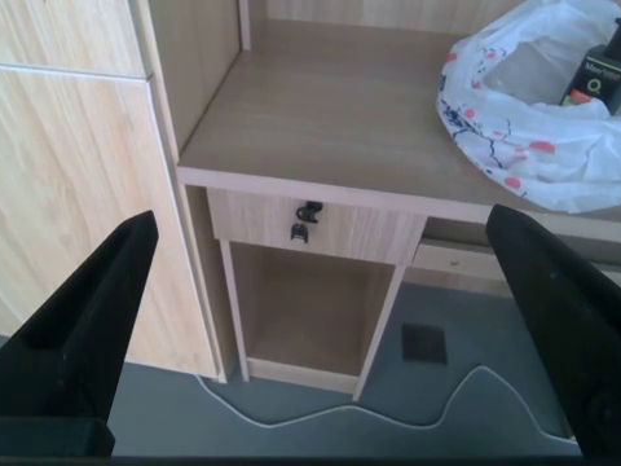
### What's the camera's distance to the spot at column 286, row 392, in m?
about 1.03m

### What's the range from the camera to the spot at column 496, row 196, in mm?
about 528mm

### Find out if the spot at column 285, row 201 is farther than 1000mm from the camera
nope

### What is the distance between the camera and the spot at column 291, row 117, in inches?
about 24in

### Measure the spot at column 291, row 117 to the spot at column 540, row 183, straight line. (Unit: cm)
about 33cm

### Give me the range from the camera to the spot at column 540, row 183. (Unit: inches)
about 20in

